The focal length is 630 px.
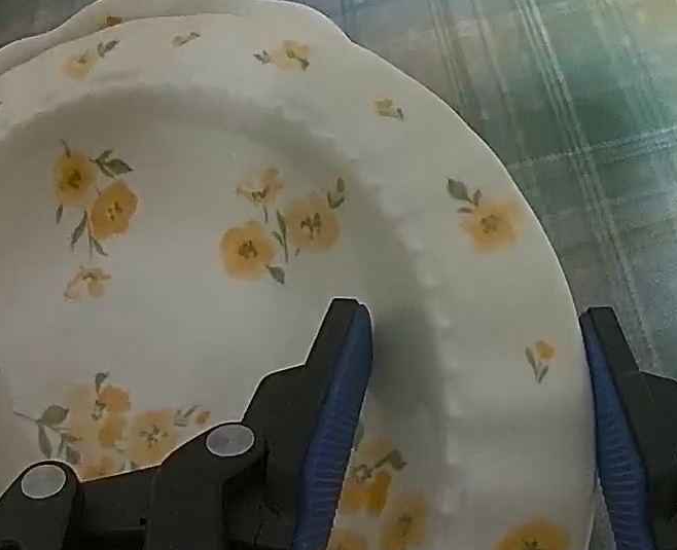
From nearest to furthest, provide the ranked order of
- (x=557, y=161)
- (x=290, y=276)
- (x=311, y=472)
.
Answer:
1. (x=311, y=472)
2. (x=290, y=276)
3. (x=557, y=161)

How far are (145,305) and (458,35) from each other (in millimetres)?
121

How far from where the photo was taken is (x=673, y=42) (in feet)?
0.545

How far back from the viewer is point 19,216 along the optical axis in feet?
0.528

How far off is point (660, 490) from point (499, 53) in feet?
0.470

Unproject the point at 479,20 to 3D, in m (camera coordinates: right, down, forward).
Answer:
(0.043, -0.079, 0.182)

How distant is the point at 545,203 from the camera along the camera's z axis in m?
0.164

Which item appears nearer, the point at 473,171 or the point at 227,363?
the point at 473,171

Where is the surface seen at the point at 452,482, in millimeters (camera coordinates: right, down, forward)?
(18, 35, 102)

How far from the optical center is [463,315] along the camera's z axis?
111 mm

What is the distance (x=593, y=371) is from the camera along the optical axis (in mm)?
100

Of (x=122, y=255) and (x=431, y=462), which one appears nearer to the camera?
(x=431, y=462)

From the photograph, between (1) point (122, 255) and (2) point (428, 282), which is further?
(1) point (122, 255)

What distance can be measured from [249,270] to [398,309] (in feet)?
0.145

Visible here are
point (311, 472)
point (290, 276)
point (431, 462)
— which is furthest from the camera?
point (290, 276)

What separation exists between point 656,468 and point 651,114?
0.410 ft

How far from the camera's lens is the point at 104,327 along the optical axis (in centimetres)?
15.5

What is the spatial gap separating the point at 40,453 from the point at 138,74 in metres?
0.100

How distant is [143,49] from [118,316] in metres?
0.068

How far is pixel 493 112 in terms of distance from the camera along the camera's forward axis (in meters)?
0.173

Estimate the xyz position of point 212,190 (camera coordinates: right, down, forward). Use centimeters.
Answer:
(-3.1, -2.0, 15.4)

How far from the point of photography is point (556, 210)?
0.163 metres

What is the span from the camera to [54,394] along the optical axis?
152 mm
